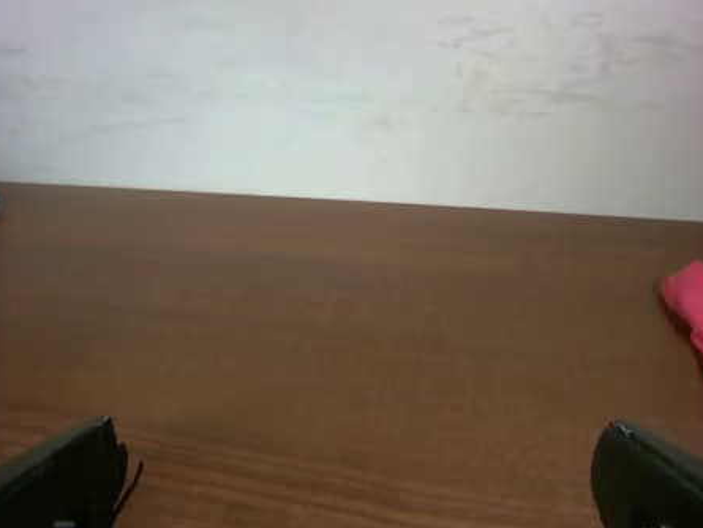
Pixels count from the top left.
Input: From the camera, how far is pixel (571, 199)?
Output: Approximately 584 mm.
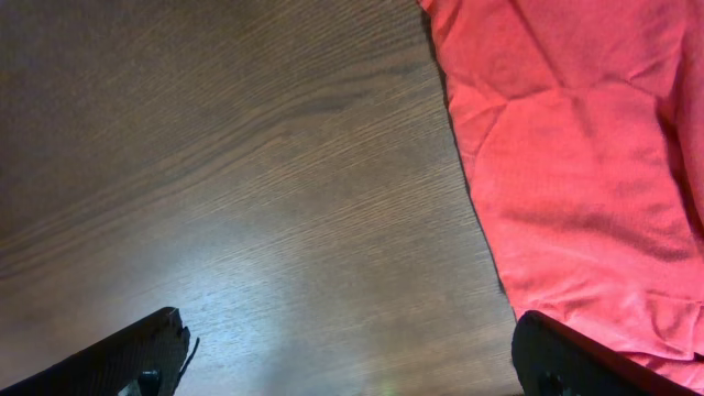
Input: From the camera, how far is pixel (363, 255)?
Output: Approximately 293 mm.
